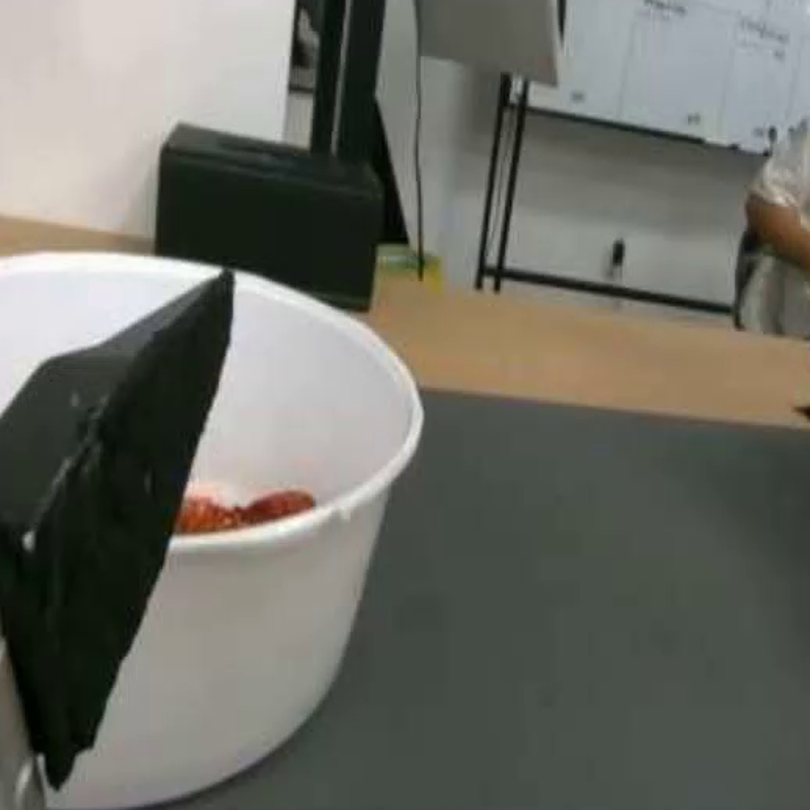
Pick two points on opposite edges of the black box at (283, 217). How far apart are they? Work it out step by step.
Real size ~ 19.9 cm
Opposite edges: (159, 187), (377, 241)
Size in the image = sqrt((377 - 159)**2 + (241 - 187)**2) = 225 px
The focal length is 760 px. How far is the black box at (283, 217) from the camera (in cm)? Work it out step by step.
Distance from the camera = focal length * real size / size in the image = 760 * 19.9 / 225 = 67.2 cm
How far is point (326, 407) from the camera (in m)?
0.400
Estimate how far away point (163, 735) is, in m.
0.263
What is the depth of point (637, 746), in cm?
34.2
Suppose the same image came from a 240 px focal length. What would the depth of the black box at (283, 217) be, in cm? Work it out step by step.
Distance from the camera = focal length * real size / size in the image = 240 * 19.9 / 225 = 21.2 cm
